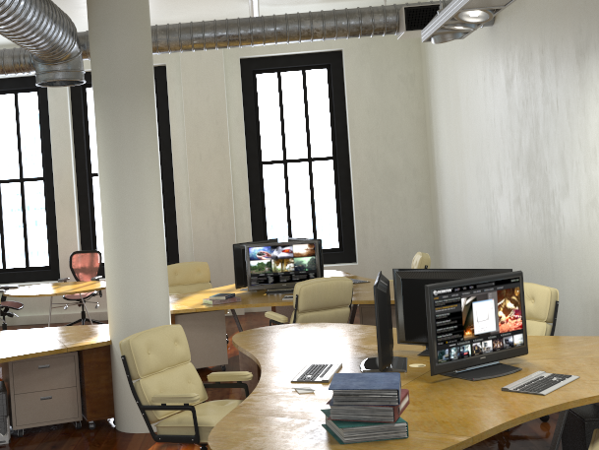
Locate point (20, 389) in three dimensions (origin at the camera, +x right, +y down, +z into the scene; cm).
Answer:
(-227, 134, 692)

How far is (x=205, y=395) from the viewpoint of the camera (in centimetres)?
588

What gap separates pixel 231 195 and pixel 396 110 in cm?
284

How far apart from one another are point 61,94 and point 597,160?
8812 millimetres

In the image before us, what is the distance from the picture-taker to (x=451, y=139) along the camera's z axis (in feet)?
39.3

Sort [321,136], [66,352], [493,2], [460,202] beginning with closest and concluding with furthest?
[493,2] < [66,352] < [460,202] < [321,136]

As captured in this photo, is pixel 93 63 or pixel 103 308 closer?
pixel 93 63

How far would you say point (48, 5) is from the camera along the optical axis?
7.36m

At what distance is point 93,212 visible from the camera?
13748mm

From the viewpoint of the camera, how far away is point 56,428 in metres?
7.18

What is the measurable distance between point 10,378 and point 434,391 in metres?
3.67

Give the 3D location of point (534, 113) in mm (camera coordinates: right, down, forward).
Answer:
(2162, -1043, 8487)

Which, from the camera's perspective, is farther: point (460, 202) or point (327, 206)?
point (327, 206)

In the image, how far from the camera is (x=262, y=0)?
11.8 m

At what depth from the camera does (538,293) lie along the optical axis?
6.98 m

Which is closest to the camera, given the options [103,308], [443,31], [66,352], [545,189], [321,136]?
[443,31]

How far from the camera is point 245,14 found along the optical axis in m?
12.6

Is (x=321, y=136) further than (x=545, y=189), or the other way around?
(x=321, y=136)

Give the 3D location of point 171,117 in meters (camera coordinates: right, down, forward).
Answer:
(-1.99, -1.67, 13.44)

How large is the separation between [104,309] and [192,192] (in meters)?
2.33

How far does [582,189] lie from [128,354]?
404 centimetres

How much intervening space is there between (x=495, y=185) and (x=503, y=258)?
0.81 metres

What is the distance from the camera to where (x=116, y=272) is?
22.8ft
